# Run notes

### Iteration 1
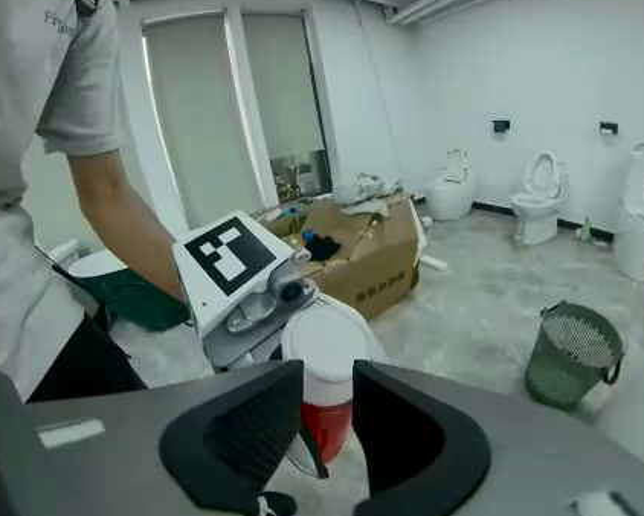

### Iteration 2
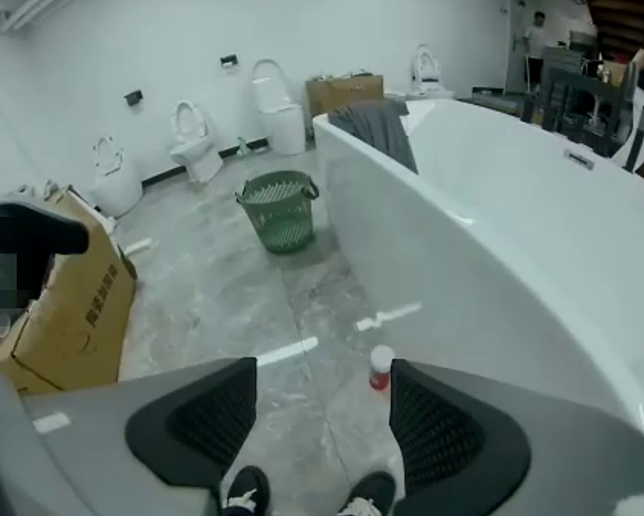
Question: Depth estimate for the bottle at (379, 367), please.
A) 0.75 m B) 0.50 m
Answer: B

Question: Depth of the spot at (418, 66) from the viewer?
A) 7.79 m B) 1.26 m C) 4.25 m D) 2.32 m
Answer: D

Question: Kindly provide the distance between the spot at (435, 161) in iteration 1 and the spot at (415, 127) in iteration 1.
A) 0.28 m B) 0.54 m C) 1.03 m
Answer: B

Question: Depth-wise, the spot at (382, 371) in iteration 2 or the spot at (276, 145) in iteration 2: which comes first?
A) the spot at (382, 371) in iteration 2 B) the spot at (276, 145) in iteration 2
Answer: A

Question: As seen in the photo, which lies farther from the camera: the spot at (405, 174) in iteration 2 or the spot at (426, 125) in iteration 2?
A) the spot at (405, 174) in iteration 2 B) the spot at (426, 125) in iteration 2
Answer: B

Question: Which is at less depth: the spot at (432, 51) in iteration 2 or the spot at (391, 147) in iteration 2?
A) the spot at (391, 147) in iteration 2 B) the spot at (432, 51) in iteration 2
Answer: A

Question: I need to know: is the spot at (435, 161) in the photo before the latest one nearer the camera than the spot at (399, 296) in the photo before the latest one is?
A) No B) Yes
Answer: A

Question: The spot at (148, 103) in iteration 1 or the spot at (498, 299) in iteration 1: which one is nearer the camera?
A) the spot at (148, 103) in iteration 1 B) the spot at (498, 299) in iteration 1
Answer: B

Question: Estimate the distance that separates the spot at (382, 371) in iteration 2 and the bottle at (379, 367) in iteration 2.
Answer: 0.02 m

